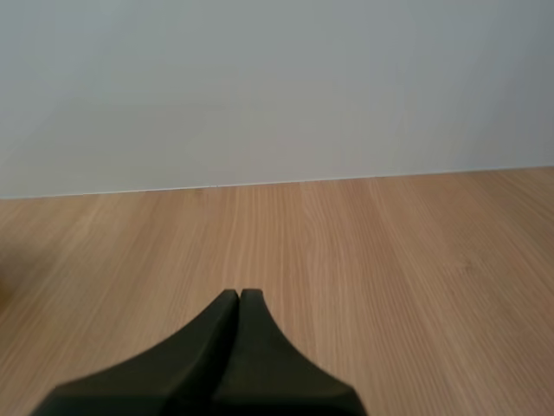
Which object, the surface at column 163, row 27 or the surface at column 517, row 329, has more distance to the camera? the surface at column 163, row 27
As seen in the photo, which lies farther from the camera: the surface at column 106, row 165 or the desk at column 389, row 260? the surface at column 106, row 165
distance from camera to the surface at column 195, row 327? 0.083 m
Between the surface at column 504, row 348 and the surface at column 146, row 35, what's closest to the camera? the surface at column 504, row 348
